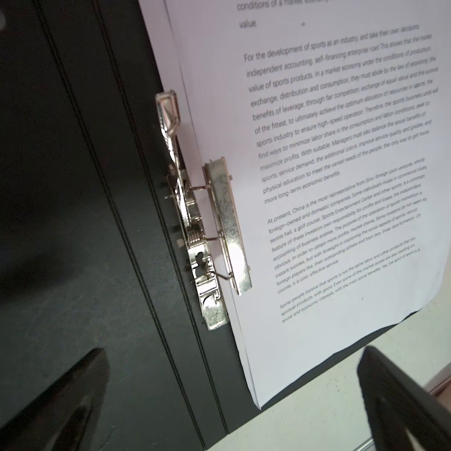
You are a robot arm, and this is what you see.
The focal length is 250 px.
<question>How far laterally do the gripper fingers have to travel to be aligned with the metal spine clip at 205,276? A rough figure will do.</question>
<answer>12 millimetres to the left</answer>
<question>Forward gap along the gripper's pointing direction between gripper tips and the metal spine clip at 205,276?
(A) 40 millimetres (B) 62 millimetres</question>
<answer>B</answer>
